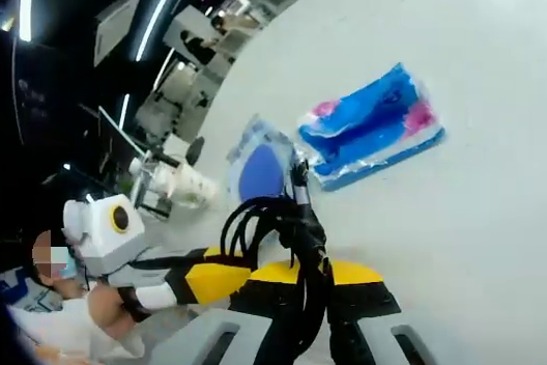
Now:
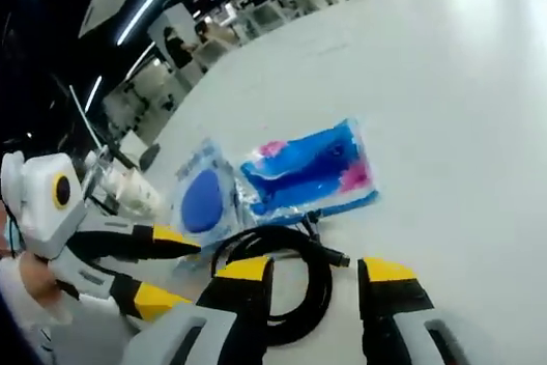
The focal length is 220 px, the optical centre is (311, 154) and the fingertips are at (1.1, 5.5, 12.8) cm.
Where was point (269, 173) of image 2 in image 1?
[329, 131]
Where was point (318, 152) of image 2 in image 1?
[376, 101]
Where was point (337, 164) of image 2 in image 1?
[397, 109]
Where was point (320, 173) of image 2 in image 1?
[382, 121]
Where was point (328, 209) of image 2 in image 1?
[398, 156]
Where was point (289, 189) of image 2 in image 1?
[352, 143]
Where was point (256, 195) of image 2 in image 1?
[318, 156]
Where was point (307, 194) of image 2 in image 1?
[372, 145]
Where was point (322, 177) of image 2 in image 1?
[385, 125]
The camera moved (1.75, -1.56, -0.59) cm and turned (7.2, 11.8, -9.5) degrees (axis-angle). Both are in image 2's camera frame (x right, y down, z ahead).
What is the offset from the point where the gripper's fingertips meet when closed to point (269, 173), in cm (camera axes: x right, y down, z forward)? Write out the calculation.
Same point in image 1: (329, 131)
Lens distortion: small
Without the rotation = (329, 131) rotated by (-7.2, -11.8, 9.5) degrees = (285, 158)
Shift in x = 285 - 269 = 16 px
Pixels from centre = 285 - 311 = -26 px
Depth = (focal length * move right - pixels from centre * move ahead) / shift = (220 * 1.75 - (-26) * (-0.59)) / 16 = (385 - 15.34) / 16 = 369.66 / 16 = 23.1 cm
Right of the camera = (x - centre x) * depth / focal length = (269 - 311) * 23.1 / 220 = -4.4 cm
Down from the camera = (y - centre y) * depth / focal length = (173 - 154) * 23.1 / 220 = 2.0 cm
Offset = (right, down, depth) - fingertips = (-4.4, 2.0, 23.1) - (1.1, 5.5, 12.8) = (-5.5, -3.5, 10.3) cm
Is that point where the fingertips would close? no
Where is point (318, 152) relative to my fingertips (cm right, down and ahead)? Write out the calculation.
Same point in image 1: (376, 101)
Lens distortion: too large to triangulate
Depth ~ 20.4 cm
Right of the camera = (x - centre x) * depth / focal length = (318 - 311) * 20.4 / 220 = 0.6 cm
Down from the camera = (y - centre y) * depth / focal length = (152 - 154) * 20.4 / 220 = -0.2 cm
Offset = (right, down, depth) - fingertips = (0.6, -0.2, 20.4) - (1.1, 5.5, 12.8) = (-0.5, -5.7, 7.6) cm
Is that point where the fingertips would close? no
